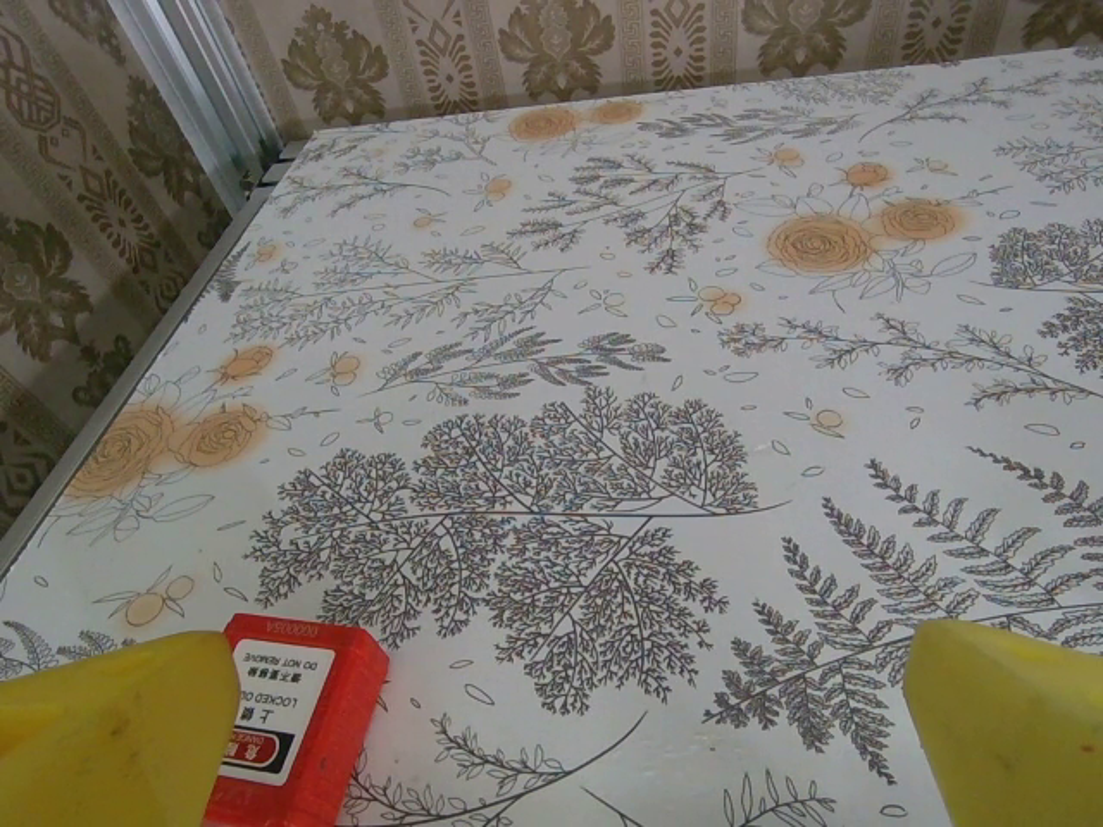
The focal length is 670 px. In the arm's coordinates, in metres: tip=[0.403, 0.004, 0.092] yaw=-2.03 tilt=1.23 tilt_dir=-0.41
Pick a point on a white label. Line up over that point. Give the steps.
White label: at (281, 676)
Spot straight below the gripper: (617, 808)
Error right in the image ≈ -0.076 m
Error up in the image ≈ 0.026 m
Image right, in the arm's axes = (cos(yaw), sin(yaw)) = (cos(-2.03), sin(-2.03)) = (-0.443, -0.896)
Image up, in the arm's axes = (-sin(yaw), cos(yaw)) = (0.896, -0.443)
Move = error right × image right + error up × image up = -0.076 × (-0.443, -0.896) + 0.026 × (0.896, -0.443) = (0.057, 0.057) m
Target = tip + move = (0.403, 0.004) + (0.057, 0.057) = (0.460, 0.061) m
Length of the move = √(0.057² + 0.057²) = 0.081 m
Lined up before the move (within 0.02 m)? 0.081 ≥ 0.02, so no
